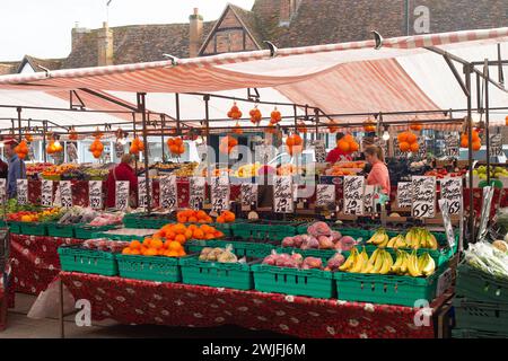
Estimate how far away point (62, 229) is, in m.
6.504
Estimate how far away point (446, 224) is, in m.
4.215
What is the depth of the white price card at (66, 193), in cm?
782.0
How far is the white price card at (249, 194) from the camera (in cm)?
749.2
